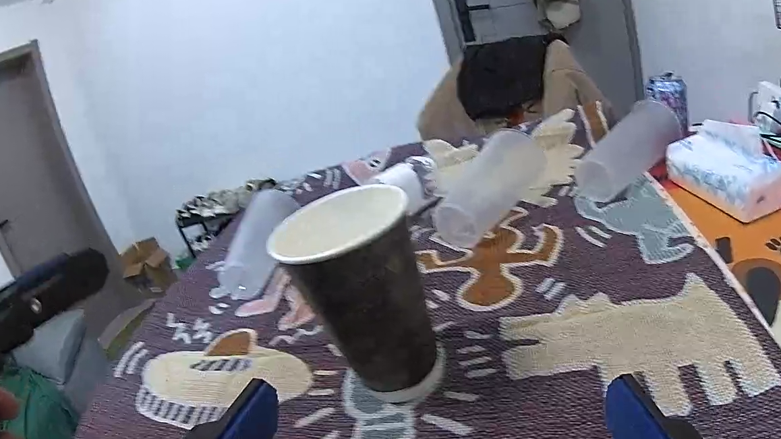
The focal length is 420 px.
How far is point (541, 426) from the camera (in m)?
0.236
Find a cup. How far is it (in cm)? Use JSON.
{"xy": [366, 297], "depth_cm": 22.5}
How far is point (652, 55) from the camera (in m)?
1.478
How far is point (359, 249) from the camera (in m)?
0.207
